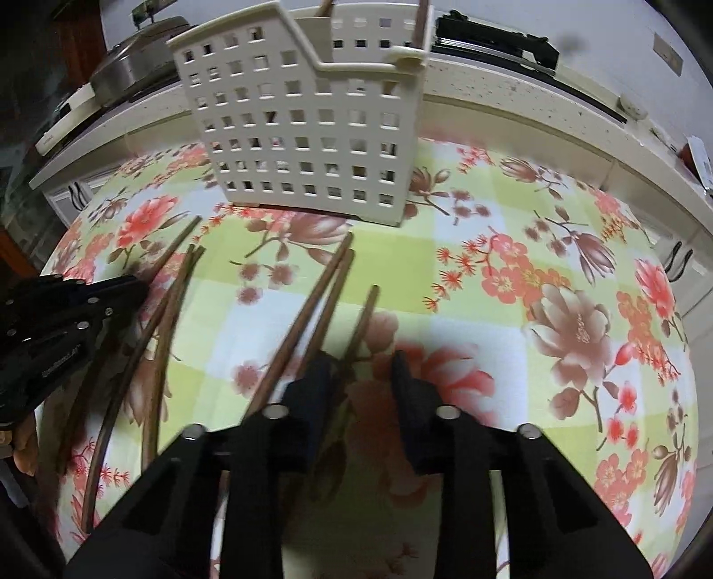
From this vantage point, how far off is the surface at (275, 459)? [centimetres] The surface at (275, 459) sits about 6.3 centimetres away.
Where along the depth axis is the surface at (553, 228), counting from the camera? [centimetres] About 18.6 centimetres.
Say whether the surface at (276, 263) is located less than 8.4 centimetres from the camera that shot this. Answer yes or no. No
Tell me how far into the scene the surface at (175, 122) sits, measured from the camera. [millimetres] Somewhere near 264 millimetres.
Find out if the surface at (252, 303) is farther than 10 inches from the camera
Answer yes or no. No
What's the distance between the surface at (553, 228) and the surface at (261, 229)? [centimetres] Around 23.5 centimetres.
